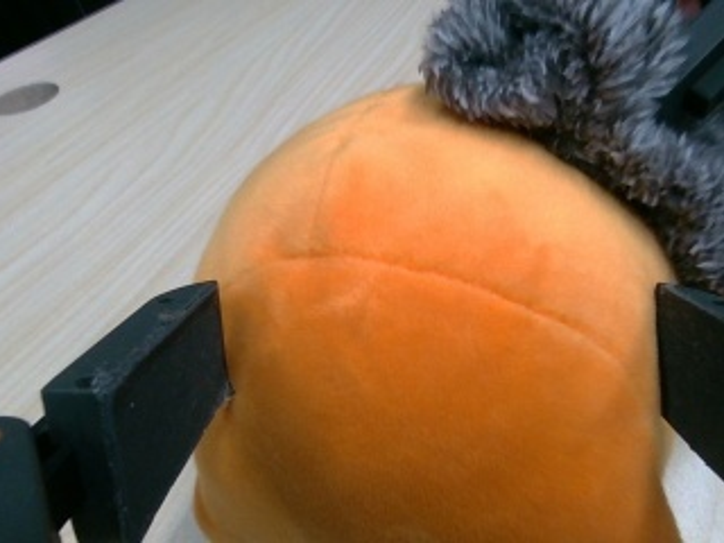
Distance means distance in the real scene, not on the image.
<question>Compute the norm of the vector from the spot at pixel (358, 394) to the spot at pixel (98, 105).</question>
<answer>35.7 centimetres</answer>
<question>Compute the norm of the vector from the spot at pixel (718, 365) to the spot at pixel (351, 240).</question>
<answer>6.1 centimetres</answer>
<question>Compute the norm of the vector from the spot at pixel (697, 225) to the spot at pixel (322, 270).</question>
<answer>7.2 centimetres</answer>
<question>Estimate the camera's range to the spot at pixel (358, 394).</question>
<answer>8.2 centimetres</answer>
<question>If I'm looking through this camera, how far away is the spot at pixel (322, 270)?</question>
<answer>8.6 centimetres</answer>
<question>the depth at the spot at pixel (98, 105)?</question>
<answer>35.4 centimetres</answer>
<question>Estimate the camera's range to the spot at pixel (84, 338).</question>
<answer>20.7 centimetres</answer>
